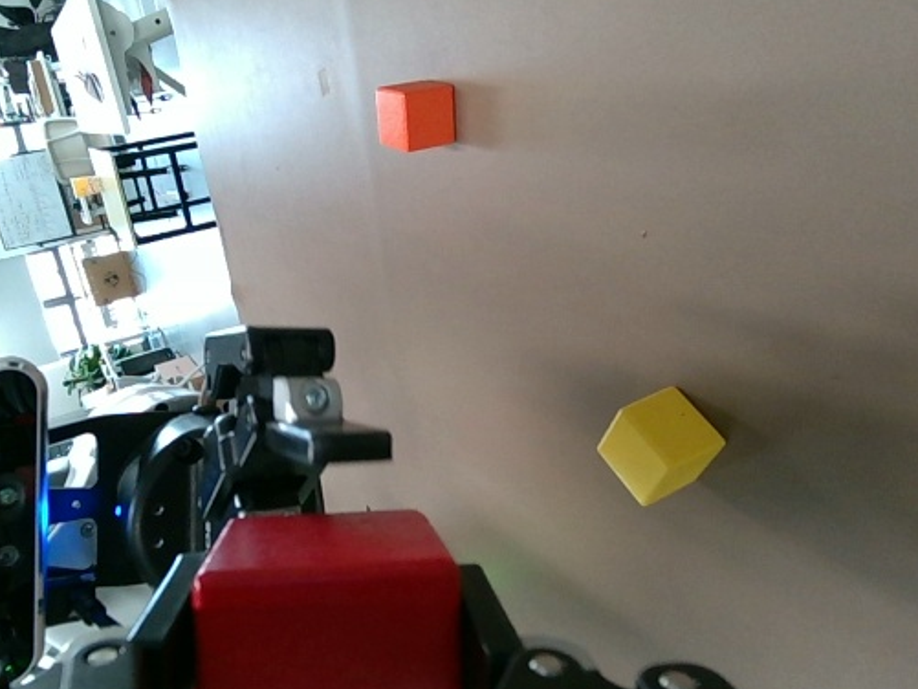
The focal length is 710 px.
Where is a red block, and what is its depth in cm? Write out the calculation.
Position in the image: (327, 614)
Endpoints: (198, 649), (456, 641)
Span in pixels = √((456 - 198)² + (649 - 641)²) = 258 px
Real span ≈ 5.0 cm
Depth = focal length · real span / span in pixels = 710 · 5.0 / 258 = 13.8 cm
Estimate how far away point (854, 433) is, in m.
0.361
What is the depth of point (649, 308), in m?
0.465
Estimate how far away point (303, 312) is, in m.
1.135
